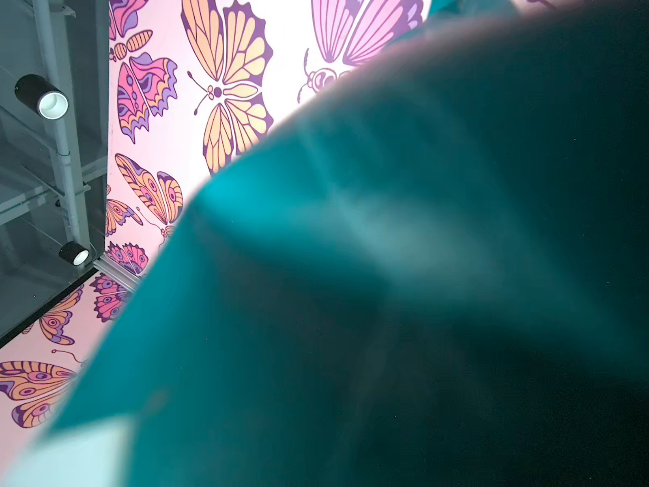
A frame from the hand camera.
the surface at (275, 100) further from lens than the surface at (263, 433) yep
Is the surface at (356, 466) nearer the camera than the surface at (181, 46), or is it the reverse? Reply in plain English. Looks like the surface at (356, 466).
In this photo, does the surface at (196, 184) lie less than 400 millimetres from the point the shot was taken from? nope
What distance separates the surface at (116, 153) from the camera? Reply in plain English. I'd say 518 millimetres.
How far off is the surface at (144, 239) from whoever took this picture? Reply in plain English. About 644 millimetres.
